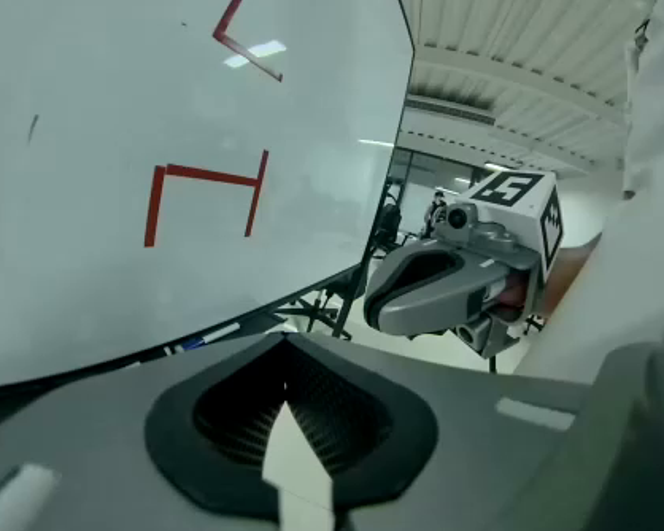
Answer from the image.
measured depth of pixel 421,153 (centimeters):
453.7
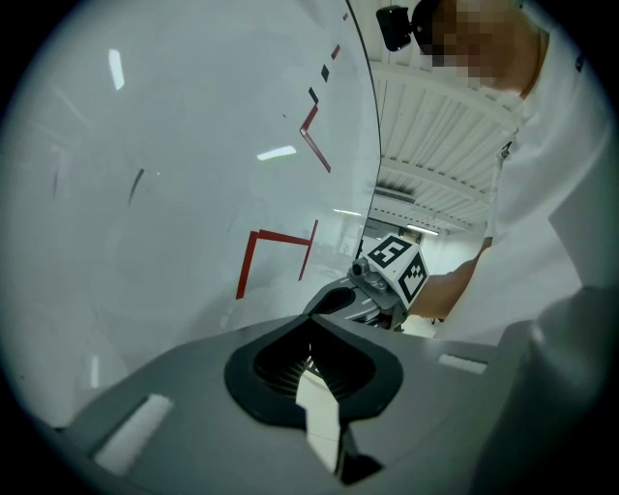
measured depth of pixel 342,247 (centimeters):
50.5
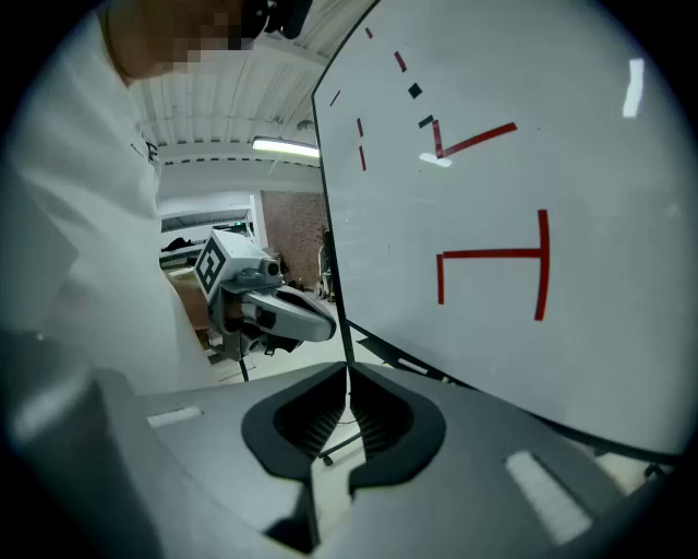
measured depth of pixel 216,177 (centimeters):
190.3
